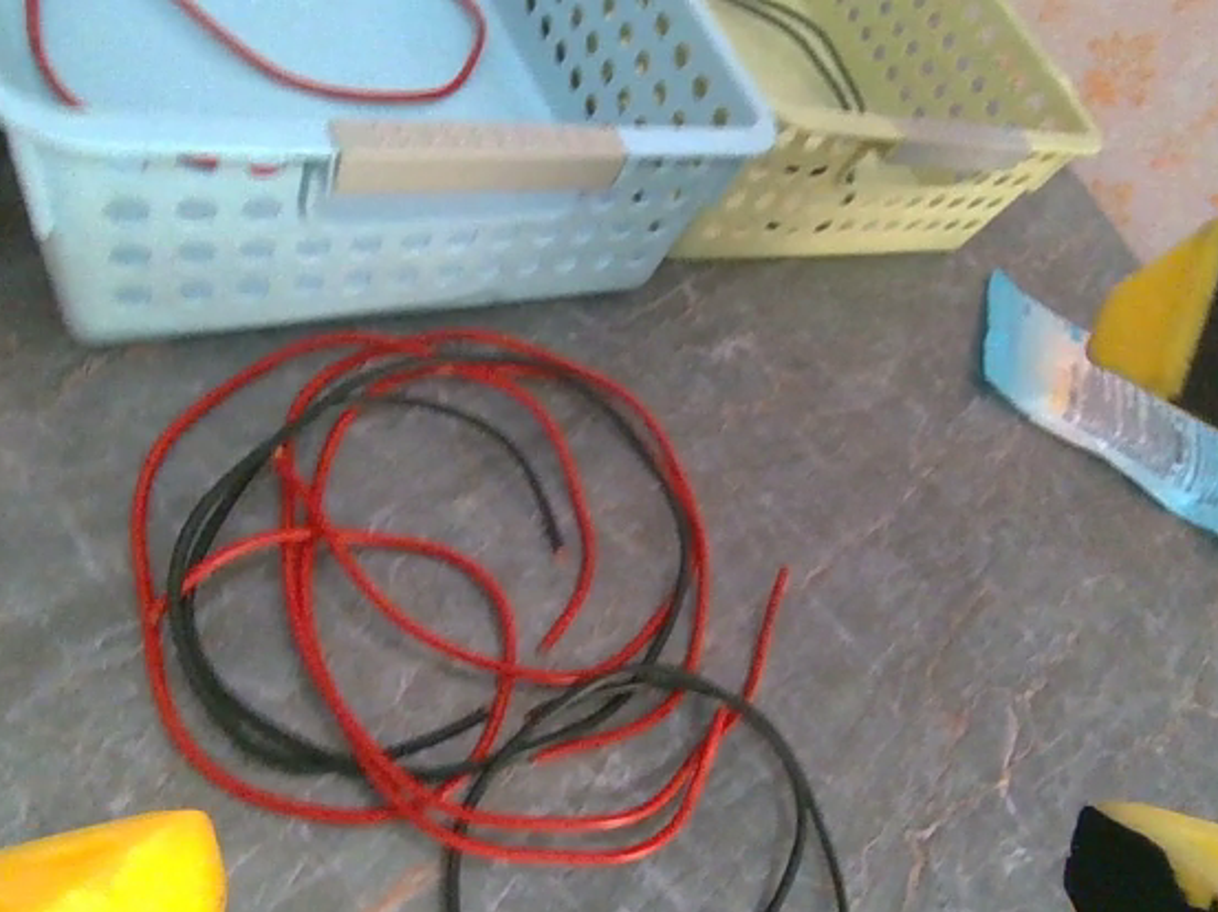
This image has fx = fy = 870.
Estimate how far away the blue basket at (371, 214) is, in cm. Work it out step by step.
Physical span ≈ 19.0 cm
Edge pixels: (18, 170), (736, 170)
Apparent span = 736 - 18 = 718 px
Distance = focal length × physical span / apparent span = 870 × 19.0 / 718 = 23.0 cm
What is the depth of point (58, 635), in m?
0.202
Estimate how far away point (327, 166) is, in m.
0.197
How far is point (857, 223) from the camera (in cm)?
37.6
